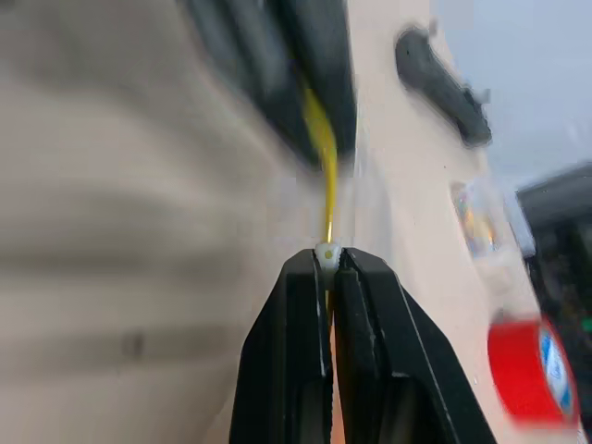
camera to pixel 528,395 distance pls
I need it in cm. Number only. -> 33.8
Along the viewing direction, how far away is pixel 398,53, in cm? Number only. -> 44.5
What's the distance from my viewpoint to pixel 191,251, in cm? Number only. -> 16.9
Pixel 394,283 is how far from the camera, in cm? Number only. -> 7.4
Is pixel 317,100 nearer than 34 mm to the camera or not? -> nope
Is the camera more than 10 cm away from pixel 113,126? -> yep
